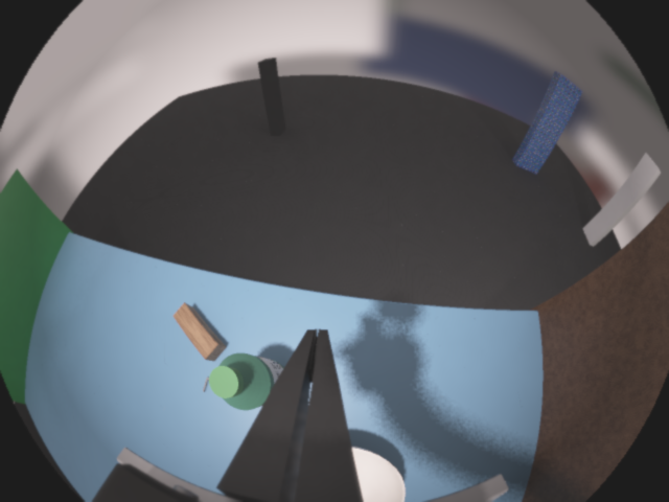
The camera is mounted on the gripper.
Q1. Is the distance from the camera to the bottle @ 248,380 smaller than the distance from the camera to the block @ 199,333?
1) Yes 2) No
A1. 1

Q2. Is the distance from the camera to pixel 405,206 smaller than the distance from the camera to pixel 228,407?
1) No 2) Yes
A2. 1

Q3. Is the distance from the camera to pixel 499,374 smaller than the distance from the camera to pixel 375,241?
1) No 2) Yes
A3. 2

